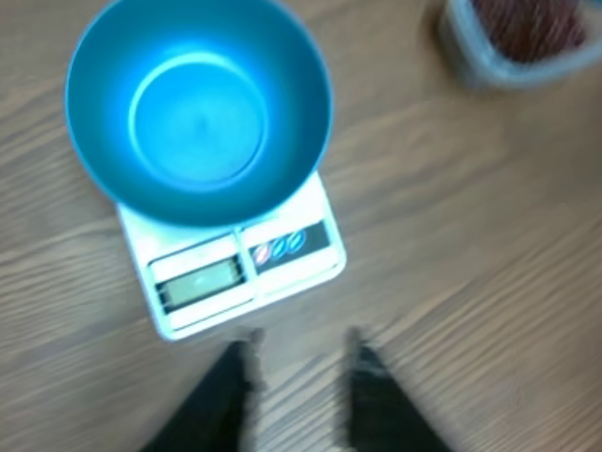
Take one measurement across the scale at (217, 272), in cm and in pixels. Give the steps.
True span ≈ 15.5 cm
Edge pixels: (139, 276), (331, 211)
Span in the image = √((331 − 139)² + (276 − 211)²) = 203 px
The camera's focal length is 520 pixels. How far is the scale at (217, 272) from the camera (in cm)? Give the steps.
Depth = focal length × true span / span in the image = 520 × 15.5 / 203 = 39.7 cm
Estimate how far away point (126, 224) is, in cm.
38.1
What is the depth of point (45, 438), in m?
0.364
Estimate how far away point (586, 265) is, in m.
0.494
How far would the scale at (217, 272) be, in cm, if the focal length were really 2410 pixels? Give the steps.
Depth = focal length × true span / span in the image = 2410 × 15.5 / 203 = 184.0 cm
